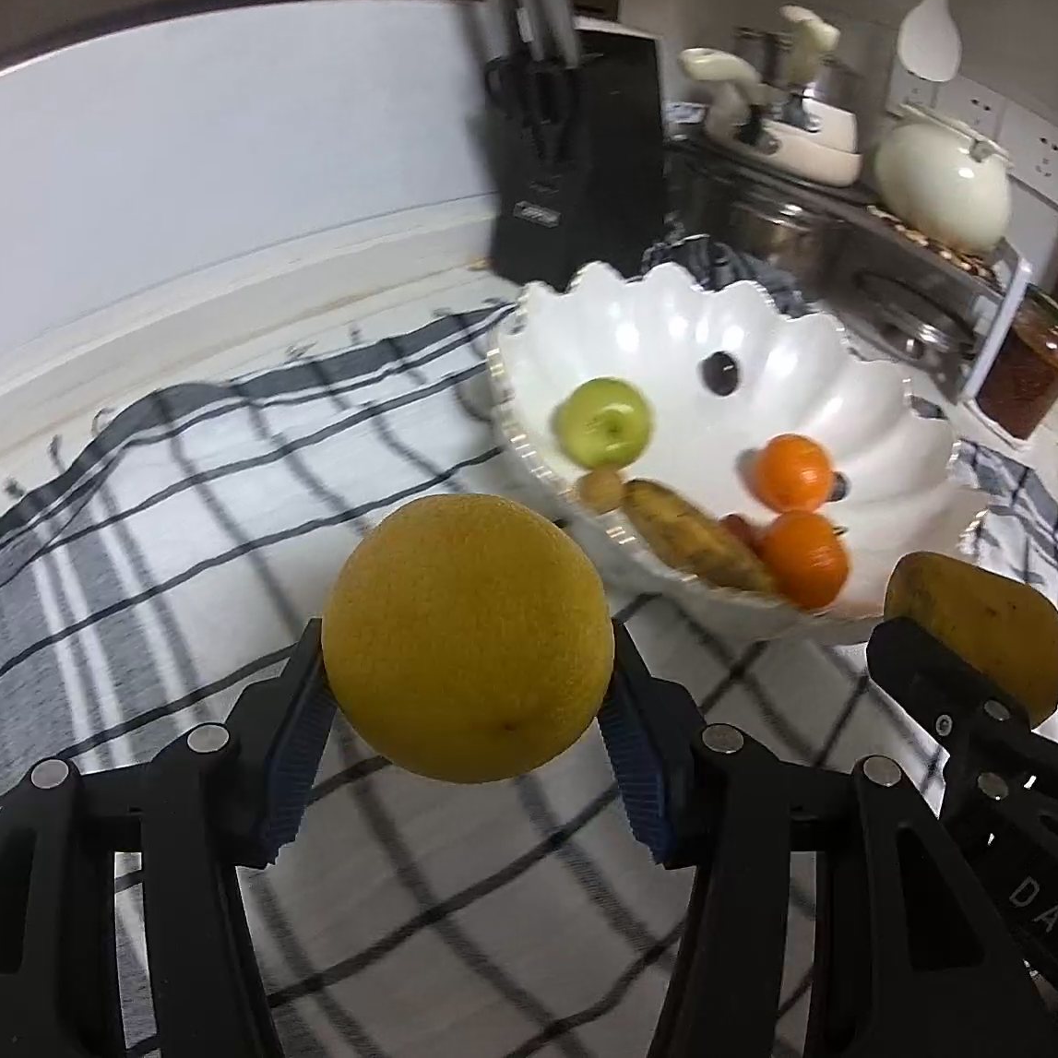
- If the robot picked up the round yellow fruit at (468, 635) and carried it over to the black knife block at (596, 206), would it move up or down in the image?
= up
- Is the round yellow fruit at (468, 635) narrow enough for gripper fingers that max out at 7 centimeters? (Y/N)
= Y
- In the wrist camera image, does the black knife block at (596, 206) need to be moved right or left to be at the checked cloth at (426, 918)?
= left
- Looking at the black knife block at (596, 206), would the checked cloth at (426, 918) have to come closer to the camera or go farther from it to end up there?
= farther
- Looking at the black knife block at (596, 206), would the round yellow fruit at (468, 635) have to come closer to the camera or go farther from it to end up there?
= farther
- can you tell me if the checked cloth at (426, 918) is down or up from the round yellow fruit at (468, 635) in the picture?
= down
